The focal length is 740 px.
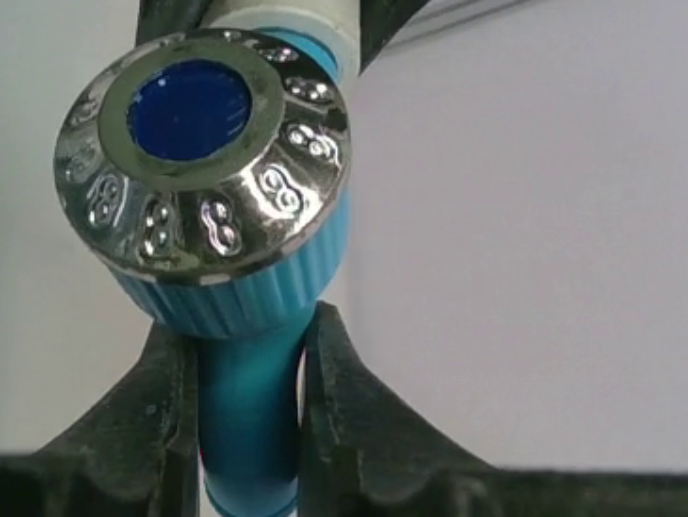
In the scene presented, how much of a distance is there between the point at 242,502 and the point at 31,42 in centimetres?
41.9

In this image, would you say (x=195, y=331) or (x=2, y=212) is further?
(x=2, y=212)

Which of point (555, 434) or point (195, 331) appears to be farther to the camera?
point (555, 434)

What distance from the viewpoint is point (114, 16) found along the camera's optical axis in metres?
0.550

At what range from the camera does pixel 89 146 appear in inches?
3.70

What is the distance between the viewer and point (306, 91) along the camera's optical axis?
0.098 metres

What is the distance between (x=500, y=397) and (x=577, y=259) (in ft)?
0.553

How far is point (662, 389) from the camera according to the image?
74.1 cm

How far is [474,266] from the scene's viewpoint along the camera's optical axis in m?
0.860

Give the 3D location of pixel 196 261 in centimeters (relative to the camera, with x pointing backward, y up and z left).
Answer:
(-8.8, 0.0, 1.8)

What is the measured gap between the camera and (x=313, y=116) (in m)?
0.096

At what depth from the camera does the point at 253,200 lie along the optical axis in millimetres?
89

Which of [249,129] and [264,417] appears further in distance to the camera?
[264,417]

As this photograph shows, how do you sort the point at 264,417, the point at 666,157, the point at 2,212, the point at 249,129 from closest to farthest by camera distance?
1. the point at 249,129
2. the point at 264,417
3. the point at 2,212
4. the point at 666,157

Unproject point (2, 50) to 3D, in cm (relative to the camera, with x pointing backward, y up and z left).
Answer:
(-42.7, 12.8, 20.9)

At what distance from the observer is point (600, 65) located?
87.7 cm

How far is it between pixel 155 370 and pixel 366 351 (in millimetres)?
784

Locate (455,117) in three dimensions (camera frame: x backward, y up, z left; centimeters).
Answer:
(-93.5, 17.6, -13.7)

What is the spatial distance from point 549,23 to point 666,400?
1.530 ft

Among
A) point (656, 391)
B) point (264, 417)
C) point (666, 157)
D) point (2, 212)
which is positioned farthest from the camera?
point (666, 157)

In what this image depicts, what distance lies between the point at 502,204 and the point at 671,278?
0.195 metres

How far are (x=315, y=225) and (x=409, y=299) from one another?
79.2 cm

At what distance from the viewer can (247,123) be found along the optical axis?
0.093 metres
